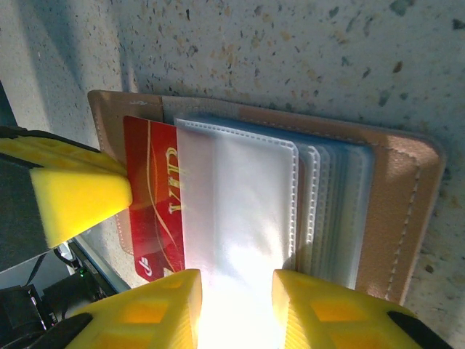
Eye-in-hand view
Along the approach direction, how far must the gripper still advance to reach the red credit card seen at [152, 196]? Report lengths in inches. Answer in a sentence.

The fingertips would come level with the red credit card seen at [152, 196] after a forward move of 1.7 in.

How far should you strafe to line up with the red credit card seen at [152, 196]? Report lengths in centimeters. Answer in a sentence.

The side-to-side move that centers the gripper on the red credit card seen at [152, 196] is 3.8 cm to the left.

